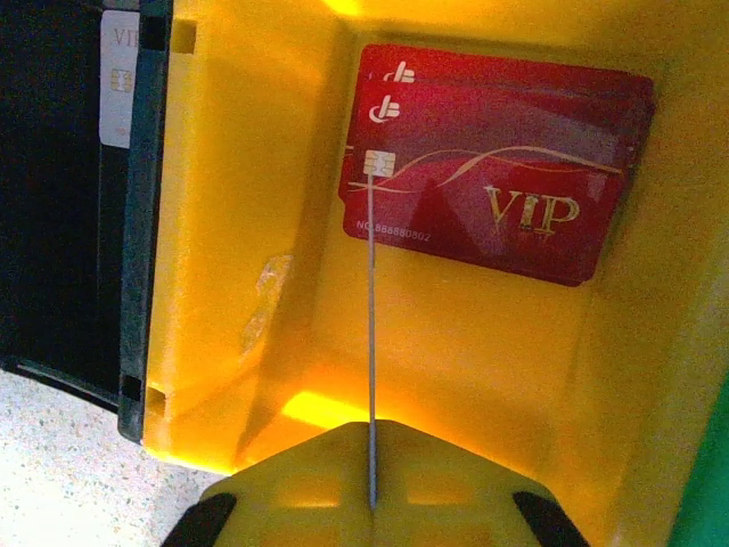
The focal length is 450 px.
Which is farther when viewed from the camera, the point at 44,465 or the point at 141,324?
the point at 44,465

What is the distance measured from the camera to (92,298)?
0.211 meters

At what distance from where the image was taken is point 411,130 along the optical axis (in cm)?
14.7

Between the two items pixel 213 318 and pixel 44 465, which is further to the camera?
pixel 44 465

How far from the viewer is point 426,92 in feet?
0.468

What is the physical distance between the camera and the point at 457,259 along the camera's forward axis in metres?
0.153

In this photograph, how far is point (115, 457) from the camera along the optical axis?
9.70 inches

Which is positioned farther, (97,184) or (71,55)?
(97,184)

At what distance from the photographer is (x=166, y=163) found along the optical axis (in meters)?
0.099

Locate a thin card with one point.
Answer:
(371,365)

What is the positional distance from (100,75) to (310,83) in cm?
12.0

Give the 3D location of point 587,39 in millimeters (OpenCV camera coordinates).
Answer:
(60, -65, 120)

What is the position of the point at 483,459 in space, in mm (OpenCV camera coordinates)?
(19, 29, 72)

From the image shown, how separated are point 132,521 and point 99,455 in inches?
1.66

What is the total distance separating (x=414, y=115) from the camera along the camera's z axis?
0.477ft

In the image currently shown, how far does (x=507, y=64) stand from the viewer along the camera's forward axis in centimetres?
13.3

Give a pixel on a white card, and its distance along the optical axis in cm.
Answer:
(117,74), 18.9 cm

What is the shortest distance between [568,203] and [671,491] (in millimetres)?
84

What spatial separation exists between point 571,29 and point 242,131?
3.56 inches
